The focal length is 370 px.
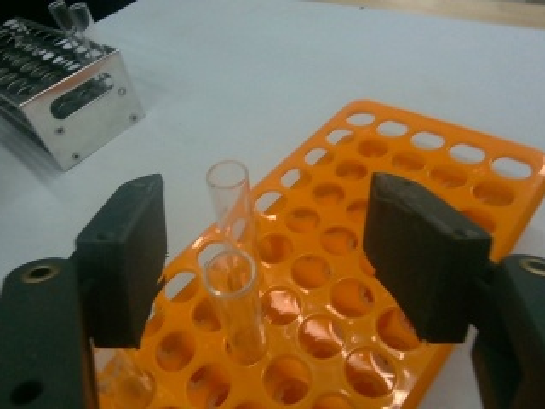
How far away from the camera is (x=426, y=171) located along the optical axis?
0.210 meters

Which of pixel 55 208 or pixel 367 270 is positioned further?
pixel 55 208

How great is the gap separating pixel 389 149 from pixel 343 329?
116mm

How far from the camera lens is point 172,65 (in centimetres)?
44.8

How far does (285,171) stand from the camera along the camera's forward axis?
8.80 inches

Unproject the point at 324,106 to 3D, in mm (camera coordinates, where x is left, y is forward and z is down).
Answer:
(-47, 347, -90)

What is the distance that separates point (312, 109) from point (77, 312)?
31.3 centimetres

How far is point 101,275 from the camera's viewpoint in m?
0.069

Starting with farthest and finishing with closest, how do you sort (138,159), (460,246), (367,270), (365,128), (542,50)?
1. (542,50)
2. (138,159)
3. (365,128)
4. (367,270)
5. (460,246)

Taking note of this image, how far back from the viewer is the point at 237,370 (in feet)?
0.504

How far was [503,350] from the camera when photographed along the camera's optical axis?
0.223 ft

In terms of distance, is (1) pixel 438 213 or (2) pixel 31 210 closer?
(1) pixel 438 213

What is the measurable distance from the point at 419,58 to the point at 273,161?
0.635 feet

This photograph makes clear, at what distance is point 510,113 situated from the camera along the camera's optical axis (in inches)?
12.01

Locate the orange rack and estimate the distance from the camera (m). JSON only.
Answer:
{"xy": [431, 162], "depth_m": 0.214}

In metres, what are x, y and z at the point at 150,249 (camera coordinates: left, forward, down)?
(0.029, 0.086, 0.011)

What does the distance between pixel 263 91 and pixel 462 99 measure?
0.180 meters

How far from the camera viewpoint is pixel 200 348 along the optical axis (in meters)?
0.161

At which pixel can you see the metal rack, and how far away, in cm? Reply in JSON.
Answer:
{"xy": [67, 94], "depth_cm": 30.8}
